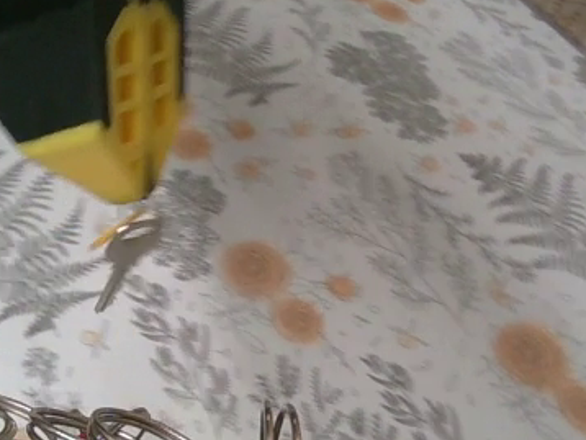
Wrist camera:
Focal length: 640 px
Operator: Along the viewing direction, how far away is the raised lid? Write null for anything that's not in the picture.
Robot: null
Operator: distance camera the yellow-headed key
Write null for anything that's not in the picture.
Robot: about 36.4 cm
